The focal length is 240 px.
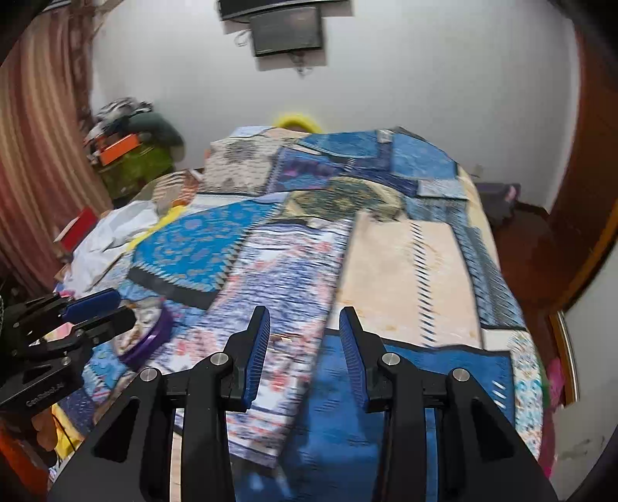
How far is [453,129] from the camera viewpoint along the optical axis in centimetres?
111.3

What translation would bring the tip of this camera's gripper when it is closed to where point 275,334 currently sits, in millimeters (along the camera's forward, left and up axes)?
(85, 25, -38)

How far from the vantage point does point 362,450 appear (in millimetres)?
120

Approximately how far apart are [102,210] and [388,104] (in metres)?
2.151

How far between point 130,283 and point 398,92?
1.497 m

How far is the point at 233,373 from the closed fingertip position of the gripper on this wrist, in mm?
63

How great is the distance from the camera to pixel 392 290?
0.257 metres

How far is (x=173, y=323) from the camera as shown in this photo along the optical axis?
0.908 feet

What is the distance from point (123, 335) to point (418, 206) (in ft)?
1.903

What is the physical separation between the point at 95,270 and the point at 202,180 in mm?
494

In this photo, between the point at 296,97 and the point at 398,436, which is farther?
the point at 296,97

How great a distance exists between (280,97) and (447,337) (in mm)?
1501

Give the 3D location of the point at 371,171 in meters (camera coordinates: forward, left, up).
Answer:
(0.601, -0.190, 0.228)

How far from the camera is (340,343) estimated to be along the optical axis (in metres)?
0.199

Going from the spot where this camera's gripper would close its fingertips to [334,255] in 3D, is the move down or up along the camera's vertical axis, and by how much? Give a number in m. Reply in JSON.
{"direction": "up", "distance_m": 0.036}

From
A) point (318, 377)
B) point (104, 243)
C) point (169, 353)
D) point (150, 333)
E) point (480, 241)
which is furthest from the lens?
point (104, 243)

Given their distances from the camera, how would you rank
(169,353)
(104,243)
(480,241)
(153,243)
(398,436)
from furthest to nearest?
(104,243) > (153,243) > (480,241) > (169,353) > (398,436)

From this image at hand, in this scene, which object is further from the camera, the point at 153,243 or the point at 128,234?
the point at 128,234

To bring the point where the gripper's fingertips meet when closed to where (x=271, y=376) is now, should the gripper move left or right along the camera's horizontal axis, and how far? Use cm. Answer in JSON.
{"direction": "left", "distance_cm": 2.6}

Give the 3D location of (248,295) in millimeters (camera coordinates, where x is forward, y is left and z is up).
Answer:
(244, 55, -42)

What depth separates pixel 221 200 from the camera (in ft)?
1.993

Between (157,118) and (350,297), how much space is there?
1748mm

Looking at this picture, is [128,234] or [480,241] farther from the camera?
[128,234]

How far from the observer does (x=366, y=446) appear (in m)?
0.123

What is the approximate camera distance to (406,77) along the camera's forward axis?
976 mm

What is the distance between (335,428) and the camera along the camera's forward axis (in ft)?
0.440

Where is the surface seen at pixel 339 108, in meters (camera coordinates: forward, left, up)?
(1.221, -0.230, 0.880)
